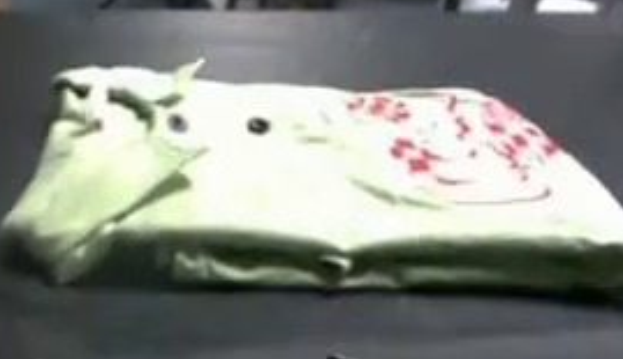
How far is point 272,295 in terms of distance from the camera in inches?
14.06

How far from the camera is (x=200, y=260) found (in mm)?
354

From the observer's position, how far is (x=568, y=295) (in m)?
0.391

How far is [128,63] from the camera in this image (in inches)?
24.24

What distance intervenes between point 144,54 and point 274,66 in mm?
110

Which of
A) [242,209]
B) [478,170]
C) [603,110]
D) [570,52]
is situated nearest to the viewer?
[242,209]

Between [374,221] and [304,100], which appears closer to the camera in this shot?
[374,221]

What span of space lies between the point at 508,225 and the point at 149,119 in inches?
7.84

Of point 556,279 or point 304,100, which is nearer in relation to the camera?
point 556,279

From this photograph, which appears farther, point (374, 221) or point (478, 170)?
point (478, 170)

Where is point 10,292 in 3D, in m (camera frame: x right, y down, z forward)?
(-0.138, 0.052, 0.332)

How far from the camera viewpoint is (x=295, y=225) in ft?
1.184

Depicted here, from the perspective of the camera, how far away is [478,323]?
1.184ft

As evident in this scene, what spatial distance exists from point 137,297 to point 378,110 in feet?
0.663

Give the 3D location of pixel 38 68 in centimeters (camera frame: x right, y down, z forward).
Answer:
(-21.9, -9.0, 58.5)

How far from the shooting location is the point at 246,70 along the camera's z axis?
0.626 m

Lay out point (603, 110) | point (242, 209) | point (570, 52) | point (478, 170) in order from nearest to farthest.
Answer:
point (242, 209), point (478, 170), point (603, 110), point (570, 52)

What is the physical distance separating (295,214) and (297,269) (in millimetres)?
27

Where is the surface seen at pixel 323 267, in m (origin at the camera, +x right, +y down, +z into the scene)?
(0.004, 0.041, 0.363)

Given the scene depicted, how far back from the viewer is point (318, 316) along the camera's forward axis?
1.147 feet

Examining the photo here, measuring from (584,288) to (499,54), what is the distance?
0.363 m

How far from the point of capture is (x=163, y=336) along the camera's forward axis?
32.1cm

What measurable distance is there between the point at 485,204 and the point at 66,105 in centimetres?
23.8
